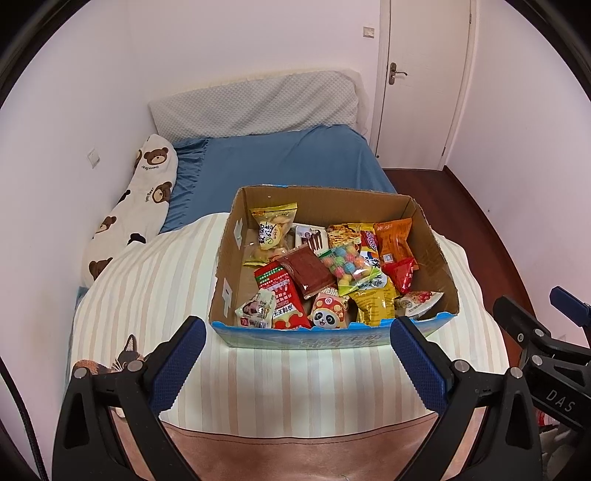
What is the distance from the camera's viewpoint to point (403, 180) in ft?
5.964

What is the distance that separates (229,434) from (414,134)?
223.5 centimetres

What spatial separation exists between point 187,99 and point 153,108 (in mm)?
293

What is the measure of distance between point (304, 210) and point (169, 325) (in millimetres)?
321

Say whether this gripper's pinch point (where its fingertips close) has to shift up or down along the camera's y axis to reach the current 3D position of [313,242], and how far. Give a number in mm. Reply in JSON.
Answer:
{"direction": "up", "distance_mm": 50}

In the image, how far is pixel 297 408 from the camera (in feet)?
0.911

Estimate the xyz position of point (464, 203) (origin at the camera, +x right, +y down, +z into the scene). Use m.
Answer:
(1.572, -0.440, 1.660)

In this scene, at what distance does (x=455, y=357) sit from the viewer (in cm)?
30.8

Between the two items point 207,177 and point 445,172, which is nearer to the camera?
point 207,177

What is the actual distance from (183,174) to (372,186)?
108.1 cm

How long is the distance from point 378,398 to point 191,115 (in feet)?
5.919

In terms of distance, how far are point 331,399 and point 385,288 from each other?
0.650 feet

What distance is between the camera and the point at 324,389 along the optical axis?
292mm

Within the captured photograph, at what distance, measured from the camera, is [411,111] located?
4.764 ft

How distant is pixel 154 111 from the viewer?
3.939ft

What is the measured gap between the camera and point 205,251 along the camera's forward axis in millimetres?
426

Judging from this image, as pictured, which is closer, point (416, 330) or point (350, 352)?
point (416, 330)

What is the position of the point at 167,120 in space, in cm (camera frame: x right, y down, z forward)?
(-95.3, -96.0, 128.4)

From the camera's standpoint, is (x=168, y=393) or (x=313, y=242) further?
(x=313, y=242)

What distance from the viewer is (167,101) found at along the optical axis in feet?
3.861

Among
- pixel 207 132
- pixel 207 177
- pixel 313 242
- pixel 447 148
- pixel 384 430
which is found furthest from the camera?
pixel 447 148

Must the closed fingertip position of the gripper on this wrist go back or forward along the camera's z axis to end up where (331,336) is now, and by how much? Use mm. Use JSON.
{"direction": "forward", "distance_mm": 128}

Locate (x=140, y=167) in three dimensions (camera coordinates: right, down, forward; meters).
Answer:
(-0.937, -0.500, 1.067)

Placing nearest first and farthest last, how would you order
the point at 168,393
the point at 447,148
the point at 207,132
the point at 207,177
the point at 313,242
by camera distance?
the point at 168,393
the point at 313,242
the point at 207,177
the point at 207,132
the point at 447,148

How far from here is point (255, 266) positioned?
0.403 m

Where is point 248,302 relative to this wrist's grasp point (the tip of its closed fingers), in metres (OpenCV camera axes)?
(-0.072, 0.044, 0.201)

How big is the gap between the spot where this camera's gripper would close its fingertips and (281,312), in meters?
0.215
